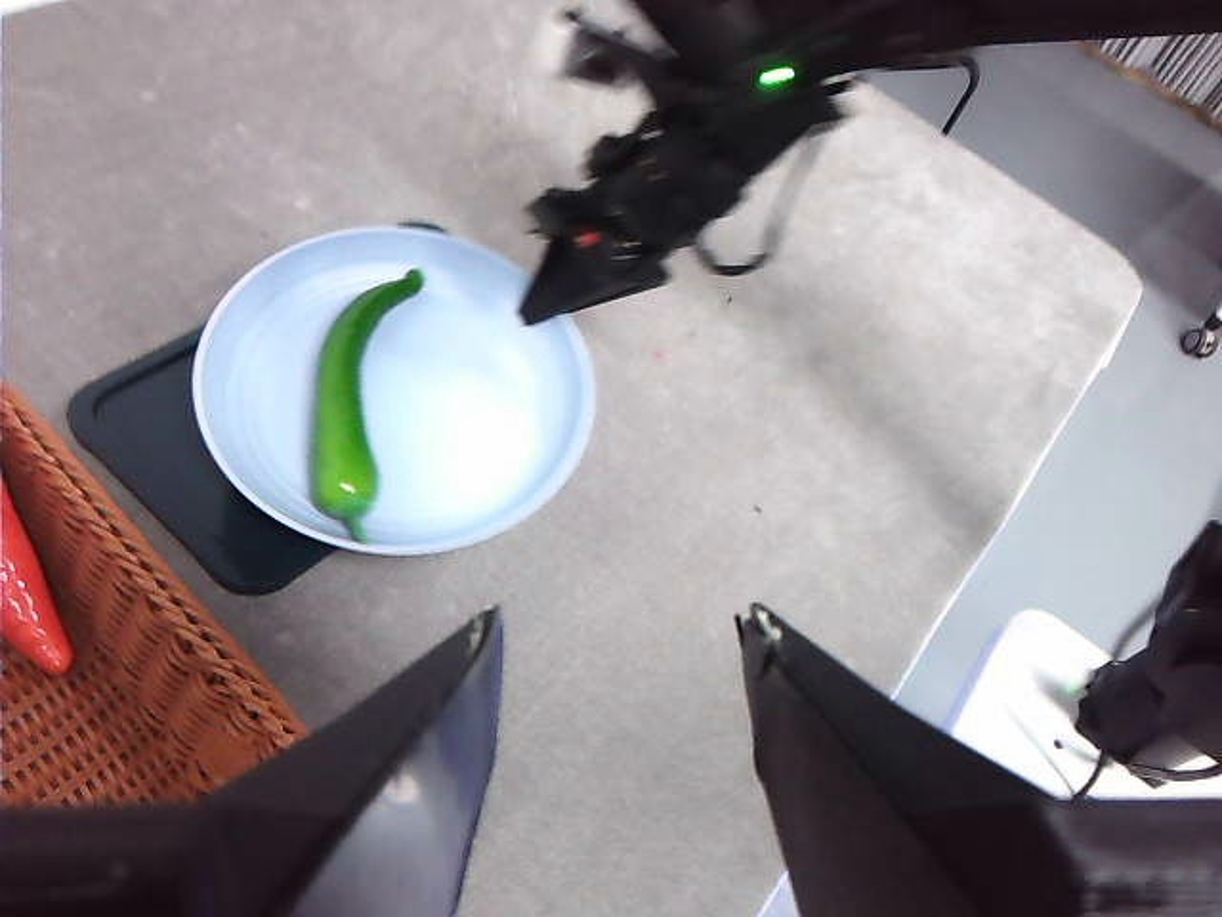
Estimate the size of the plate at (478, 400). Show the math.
Actual span ≈ 22.2 cm
Edges: (193, 391), (592, 391)
Span in the image = 592 - 193 = 399 px
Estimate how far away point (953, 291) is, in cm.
72.5
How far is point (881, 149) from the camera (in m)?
0.820
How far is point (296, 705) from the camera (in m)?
0.417
